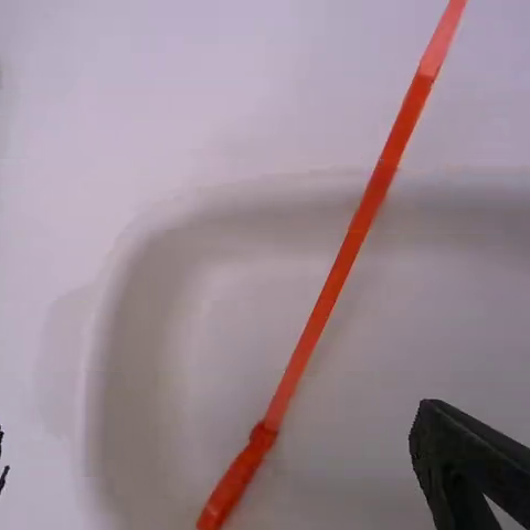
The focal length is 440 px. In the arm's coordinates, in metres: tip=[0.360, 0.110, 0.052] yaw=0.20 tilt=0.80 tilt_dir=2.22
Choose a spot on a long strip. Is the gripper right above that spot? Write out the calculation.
Long strip: pixel (233, 483)
Going straight down, the gripper lands at: (296, 406)
Offset right in the image ≈ -0.026 m
Offset up in the image ≈ -0.029 m
Image right, in the arm's axes = (cos(yaw), sin(yaw)) = (cos(0.20), sin(0.20)) = (0.980, 0.199)
Image up, in the arm's axes = (-sin(yaw), cos(yaw)) = (-0.199, 0.980)
Move = offset right × image right + offset up × image up = -0.026 × (0.980, 0.199) + (-0.029) × (-0.199, 0.980) = (-0.020, -0.034) m
New position = tip + move = (0.360, 0.110) + (-0.020, -0.034) = (0.340, 0.076) m
Length of the move = √((-0.020)² + (-0.034)²) = 0.039 m
Lined up (within 0.02 m)? 0.039 ≥ 0.02, so no
